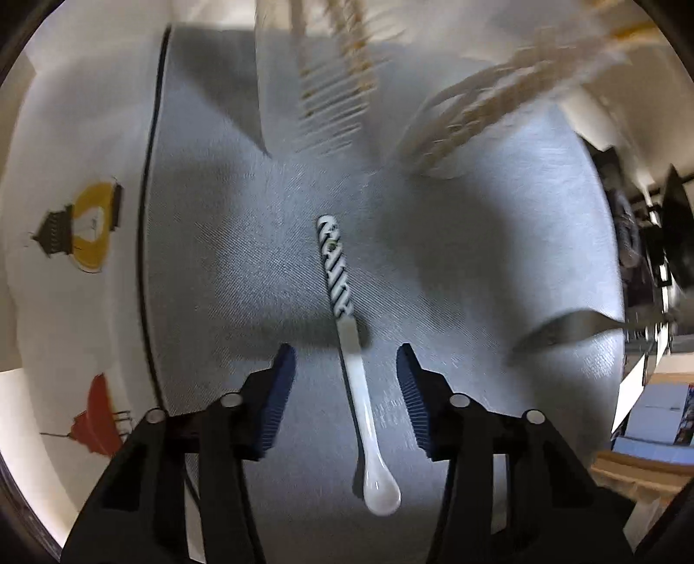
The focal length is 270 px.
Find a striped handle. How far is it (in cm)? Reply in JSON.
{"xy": [328, 234], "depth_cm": 14.6}
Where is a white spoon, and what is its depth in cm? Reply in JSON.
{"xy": [381, 492], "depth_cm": 12.9}
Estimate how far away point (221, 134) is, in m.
0.136
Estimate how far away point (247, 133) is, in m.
0.141
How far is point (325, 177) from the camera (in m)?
0.150
